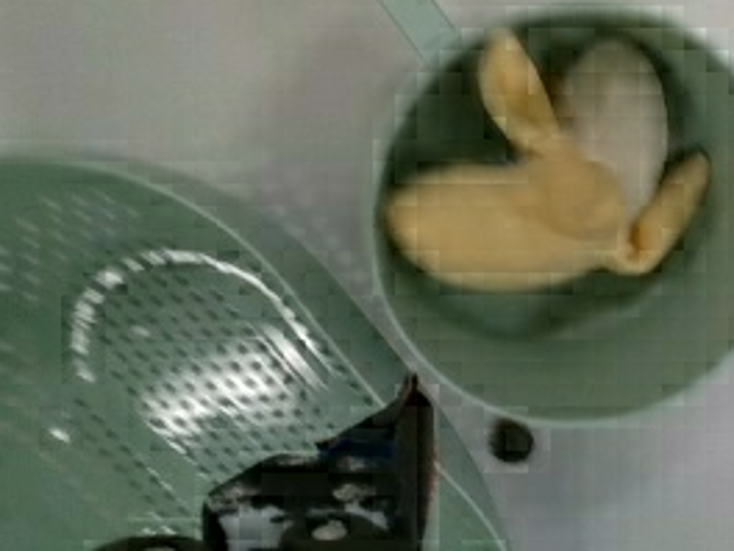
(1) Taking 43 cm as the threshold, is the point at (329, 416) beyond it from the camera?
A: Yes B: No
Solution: B
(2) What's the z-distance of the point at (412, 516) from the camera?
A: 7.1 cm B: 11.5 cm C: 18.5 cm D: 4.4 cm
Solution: B
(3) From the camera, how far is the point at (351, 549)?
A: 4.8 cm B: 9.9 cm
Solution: B
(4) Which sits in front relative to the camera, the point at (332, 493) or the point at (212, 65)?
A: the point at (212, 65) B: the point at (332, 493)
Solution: B
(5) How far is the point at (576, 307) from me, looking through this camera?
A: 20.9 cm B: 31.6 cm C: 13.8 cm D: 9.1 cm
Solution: B
